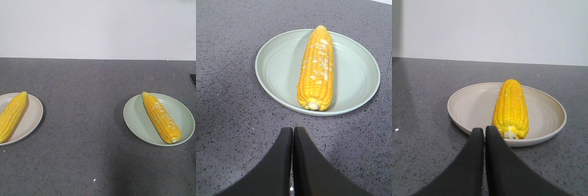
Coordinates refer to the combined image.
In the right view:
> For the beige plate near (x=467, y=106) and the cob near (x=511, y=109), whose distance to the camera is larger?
beige plate
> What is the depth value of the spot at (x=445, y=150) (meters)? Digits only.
0.264
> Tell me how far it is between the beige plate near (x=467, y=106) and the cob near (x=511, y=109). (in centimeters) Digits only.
10.6
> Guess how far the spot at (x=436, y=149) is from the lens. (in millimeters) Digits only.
265
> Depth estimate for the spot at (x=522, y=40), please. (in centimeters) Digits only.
62.1
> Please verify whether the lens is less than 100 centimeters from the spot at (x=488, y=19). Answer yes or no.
Yes.
